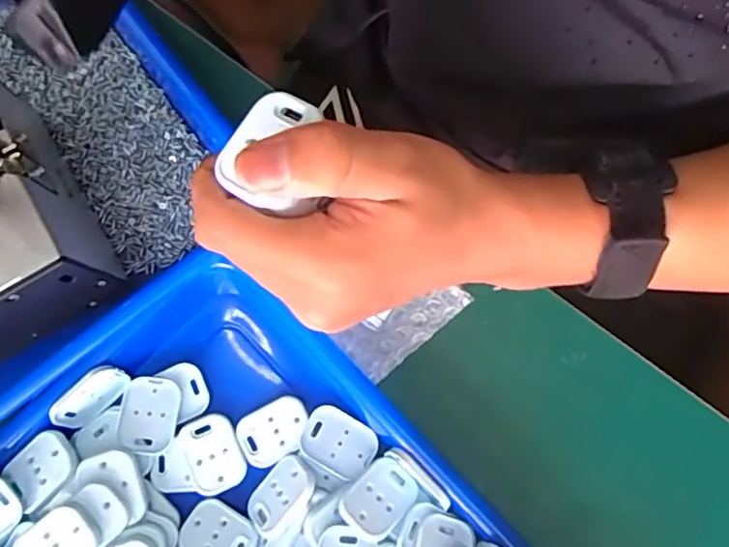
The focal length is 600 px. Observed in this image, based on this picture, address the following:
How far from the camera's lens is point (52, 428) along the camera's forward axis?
0.315 meters

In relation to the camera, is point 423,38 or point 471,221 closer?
point 471,221

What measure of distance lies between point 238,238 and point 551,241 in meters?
0.122

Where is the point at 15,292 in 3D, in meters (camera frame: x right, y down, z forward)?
(-0.153, 0.008, 0.264)

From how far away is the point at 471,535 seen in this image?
30.2 cm

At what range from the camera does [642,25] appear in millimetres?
246

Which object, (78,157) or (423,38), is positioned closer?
(423,38)

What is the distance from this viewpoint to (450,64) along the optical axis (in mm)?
320

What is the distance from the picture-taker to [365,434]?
0.324 metres

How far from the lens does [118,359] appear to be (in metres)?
0.323

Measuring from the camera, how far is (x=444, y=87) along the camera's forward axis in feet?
1.079

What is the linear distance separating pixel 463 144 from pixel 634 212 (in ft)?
0.489

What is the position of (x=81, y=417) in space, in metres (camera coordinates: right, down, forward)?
(-0.152, 0.077, 0.323)

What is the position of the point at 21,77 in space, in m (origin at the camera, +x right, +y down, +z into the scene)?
(-0.208, -0.119, 0.365)

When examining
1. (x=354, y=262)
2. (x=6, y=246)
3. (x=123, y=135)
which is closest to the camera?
(x=354, y=262)

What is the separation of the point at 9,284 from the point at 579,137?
271 mm

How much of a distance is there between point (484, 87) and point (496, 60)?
0.016 meters

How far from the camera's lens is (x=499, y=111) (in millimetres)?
319

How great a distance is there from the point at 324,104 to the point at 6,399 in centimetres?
28.5

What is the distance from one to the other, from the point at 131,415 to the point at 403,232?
0.648 ft

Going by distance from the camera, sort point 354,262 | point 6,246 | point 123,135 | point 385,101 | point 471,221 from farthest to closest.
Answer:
point 385,101, point 123,135, point 6,246, point 471,221, point 354,262

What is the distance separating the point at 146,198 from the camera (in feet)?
1.137

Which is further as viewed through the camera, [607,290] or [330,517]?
[330,517]
